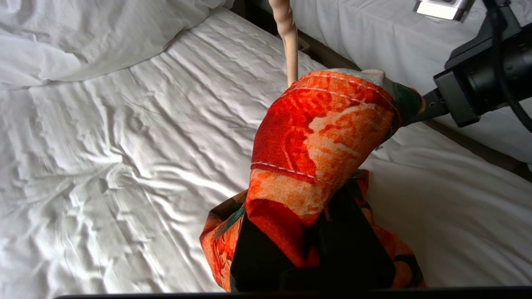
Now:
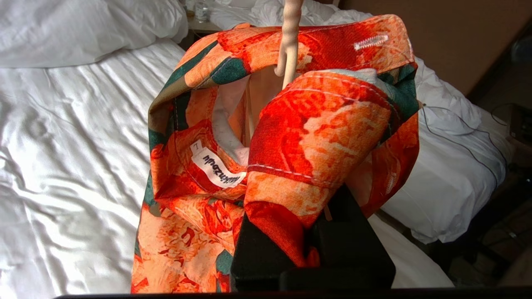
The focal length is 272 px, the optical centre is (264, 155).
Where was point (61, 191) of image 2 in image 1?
[166, 175]
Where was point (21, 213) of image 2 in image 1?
[144, 197]
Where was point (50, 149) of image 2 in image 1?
[149, 140]
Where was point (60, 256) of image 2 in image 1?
[179, 229]
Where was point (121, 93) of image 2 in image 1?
[192, 75]
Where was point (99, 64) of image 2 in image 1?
[167, 52]
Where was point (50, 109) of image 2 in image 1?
[140, 104]
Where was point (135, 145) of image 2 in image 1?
[214, 124]
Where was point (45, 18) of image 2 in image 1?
[116, 22]
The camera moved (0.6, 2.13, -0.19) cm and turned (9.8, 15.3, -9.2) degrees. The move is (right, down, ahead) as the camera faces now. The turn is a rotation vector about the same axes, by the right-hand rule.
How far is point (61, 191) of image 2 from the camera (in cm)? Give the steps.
Match in image 1: (166, 175)
Lens distortion: small
Corrected for the turn = (166, 175) rotated by (-9.8, -15.3, 9.2) degrees = (62, 204)
Disparity in y = 204 − 191 = 13 px
Pixels from centre = 204 − 155 = 49 px
Depth = (focal length × move down − pixels from centre × move ahead) ÷ disparity = (272 × 2.13 − 49 × (-0.19)) ÷ 13 = (579.36 − (-9.31)) ÷ 13 = 588.67 ÷ 13 = 45.3 cm
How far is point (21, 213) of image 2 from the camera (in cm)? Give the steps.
Match in image 1: (144, 197)
Lens distortion: small
Corrected for the turn = (144, 197) rotated by (-9.8, -15.3, 9.2) degrees = (24, 228)
Disparity in y = 228 − 213 = 15 px
Pixels from centre = 228 − 155 = 73 px
Depth = (focal length × move down − pixels from centre × move ahead) ÷ disparity = (272 × 2.13 − 73 × (-0.19)) ÷ 15 = (579.36 − (-13.87)) ÷ 15 = 593.23 ÷ 15 = 39.5 cm
